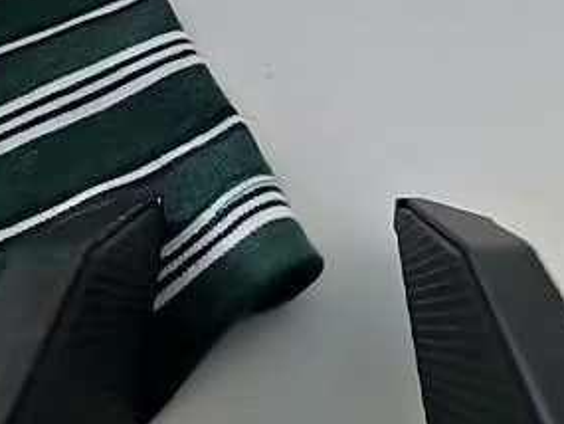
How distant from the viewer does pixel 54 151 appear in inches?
4.25

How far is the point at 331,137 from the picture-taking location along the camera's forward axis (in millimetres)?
114

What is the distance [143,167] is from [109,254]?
34mm

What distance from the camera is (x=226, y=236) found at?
3.91 inches

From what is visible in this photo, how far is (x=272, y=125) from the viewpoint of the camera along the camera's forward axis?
11.5 centimetres

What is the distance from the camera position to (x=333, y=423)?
9.2cm

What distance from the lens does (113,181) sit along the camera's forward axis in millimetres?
107

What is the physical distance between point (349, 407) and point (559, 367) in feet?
0.14

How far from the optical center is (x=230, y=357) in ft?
0.32

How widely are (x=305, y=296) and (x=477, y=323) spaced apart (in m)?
0.04

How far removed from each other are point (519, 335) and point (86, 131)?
8.2 cm

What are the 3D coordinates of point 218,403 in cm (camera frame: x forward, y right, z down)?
(9.3, -1.0, 2.9)

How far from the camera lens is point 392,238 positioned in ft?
0.35

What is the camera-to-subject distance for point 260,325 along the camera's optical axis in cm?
9.9

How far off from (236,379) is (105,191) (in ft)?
0.13

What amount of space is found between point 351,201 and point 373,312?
20 mm

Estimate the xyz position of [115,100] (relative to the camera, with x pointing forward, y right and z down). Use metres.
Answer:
(0.114, -0.032, -0.021)

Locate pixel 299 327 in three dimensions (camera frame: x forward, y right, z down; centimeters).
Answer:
(9.9, 0.3, 1.9)
